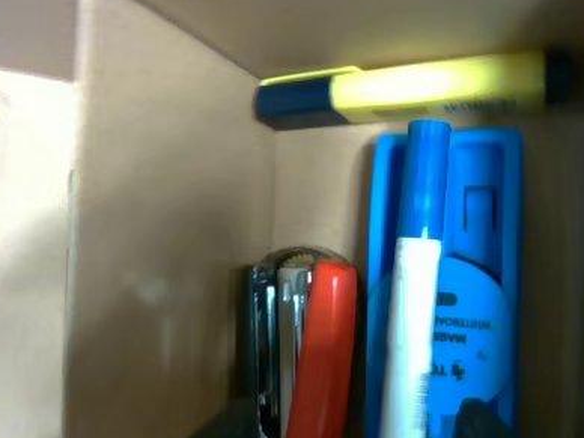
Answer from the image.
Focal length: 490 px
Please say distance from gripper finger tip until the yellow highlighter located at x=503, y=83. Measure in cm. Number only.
12.7
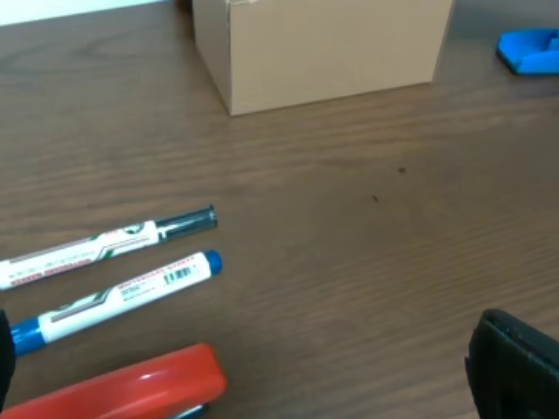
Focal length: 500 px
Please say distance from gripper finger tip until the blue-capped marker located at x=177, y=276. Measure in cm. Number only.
18.6
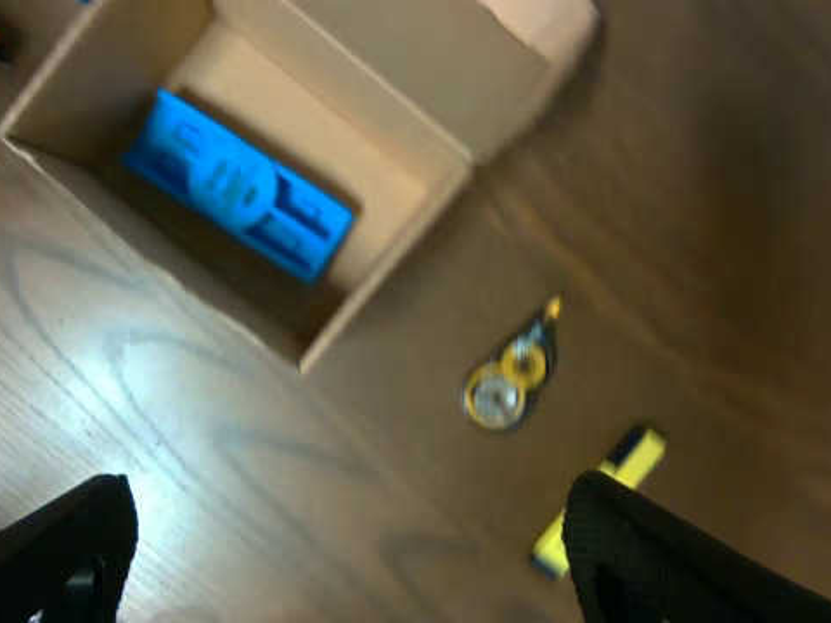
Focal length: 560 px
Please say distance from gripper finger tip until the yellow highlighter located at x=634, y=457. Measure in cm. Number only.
33.9
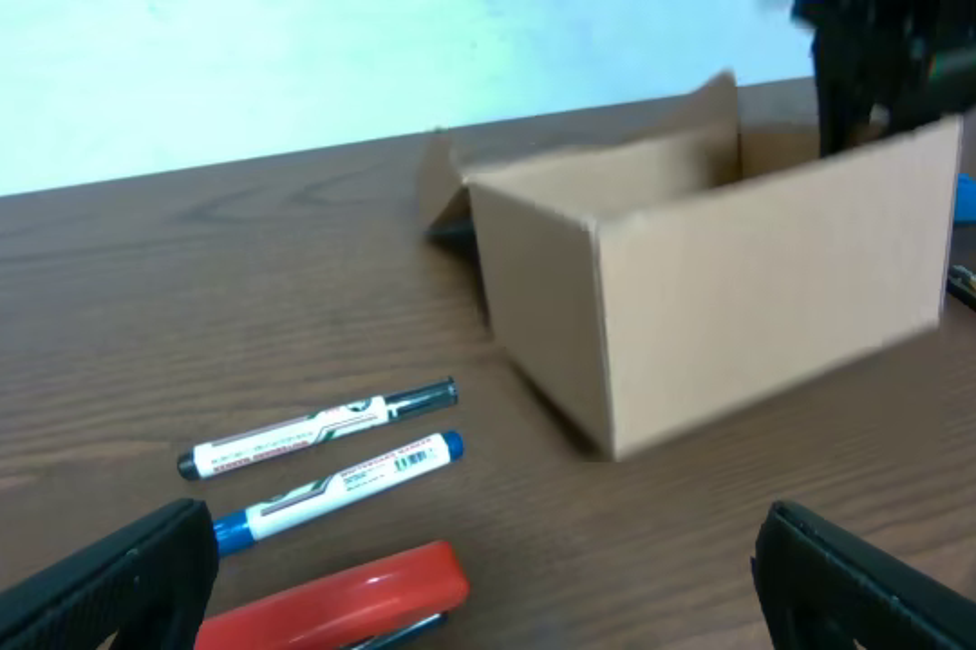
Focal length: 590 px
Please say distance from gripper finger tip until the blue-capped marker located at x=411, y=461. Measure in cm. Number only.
18.6
